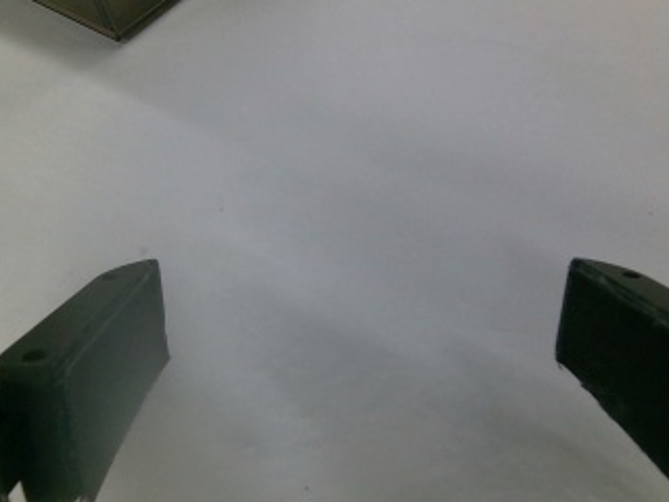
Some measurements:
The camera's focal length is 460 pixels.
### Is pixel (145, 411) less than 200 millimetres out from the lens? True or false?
True

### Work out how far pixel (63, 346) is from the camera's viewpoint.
2.5 inches

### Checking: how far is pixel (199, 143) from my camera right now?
6.4 inches

